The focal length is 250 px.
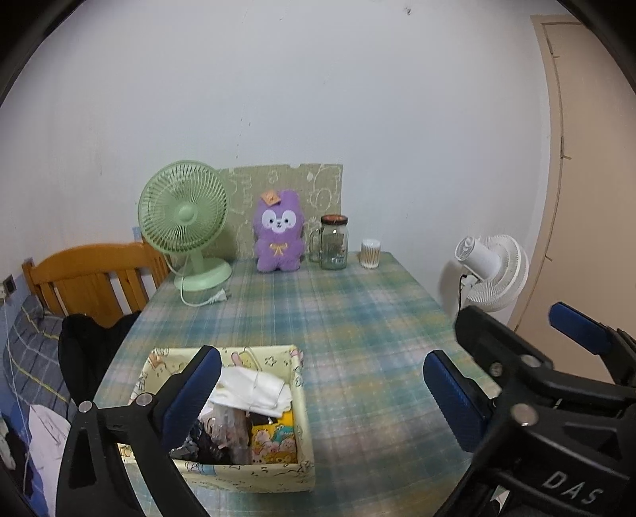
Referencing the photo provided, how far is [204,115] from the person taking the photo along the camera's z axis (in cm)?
52.2

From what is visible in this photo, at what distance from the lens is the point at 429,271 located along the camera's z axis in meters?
0.895

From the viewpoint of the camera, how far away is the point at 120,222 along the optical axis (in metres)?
0.599

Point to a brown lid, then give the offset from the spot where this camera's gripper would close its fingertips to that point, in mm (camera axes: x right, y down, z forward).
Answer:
(334,219), offset (36, -189, 503)

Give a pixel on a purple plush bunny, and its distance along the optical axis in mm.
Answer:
[279,236], 635 mm

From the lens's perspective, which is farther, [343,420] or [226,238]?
[226,238]

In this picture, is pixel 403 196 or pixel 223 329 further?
pixel 403 196

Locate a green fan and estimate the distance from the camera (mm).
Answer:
(185, 222), 461 mm

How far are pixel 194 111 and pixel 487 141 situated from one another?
3.353ft

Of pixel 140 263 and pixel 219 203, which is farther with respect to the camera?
pixel 140 263

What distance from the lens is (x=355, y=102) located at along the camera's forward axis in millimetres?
576

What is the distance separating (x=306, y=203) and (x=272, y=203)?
0.372 feet

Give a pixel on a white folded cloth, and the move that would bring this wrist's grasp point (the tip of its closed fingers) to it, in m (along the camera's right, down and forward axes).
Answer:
(254, 391), offset (-0.068, 0.082, 0.096)

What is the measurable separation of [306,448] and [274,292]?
435 millimetres

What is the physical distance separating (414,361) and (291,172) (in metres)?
0.579

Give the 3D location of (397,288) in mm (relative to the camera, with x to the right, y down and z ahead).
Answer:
(193, 27, 597)

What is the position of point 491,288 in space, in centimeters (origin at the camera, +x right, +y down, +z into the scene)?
(58.0, 3.6, 68.2)

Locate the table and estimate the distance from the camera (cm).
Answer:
(357, 318), 49.2 cm

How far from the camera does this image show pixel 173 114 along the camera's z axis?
495 millimetres

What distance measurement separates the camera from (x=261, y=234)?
0.645 m

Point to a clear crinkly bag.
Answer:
[230, 427]

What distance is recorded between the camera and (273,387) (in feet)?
0.815

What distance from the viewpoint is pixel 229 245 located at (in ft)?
2.377
